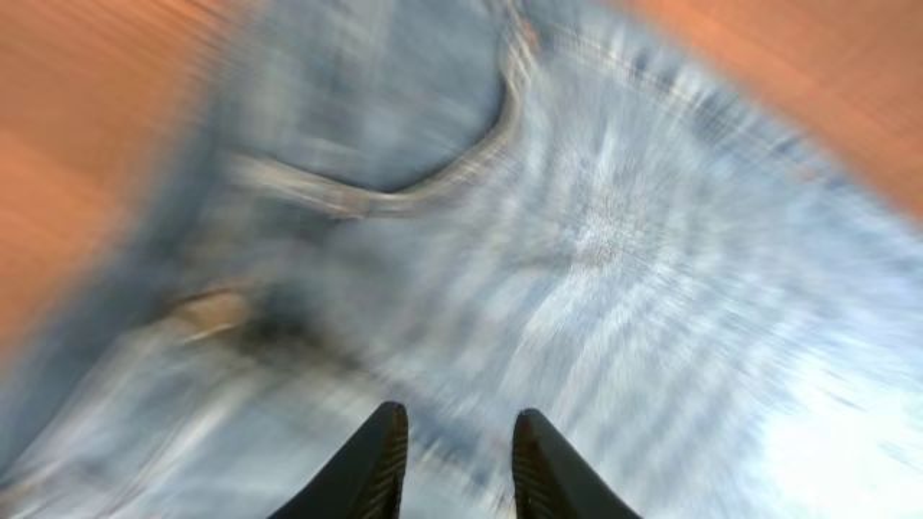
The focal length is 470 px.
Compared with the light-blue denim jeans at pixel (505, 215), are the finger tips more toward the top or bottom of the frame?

bottom

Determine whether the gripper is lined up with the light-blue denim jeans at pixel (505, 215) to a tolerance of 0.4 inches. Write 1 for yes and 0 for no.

0

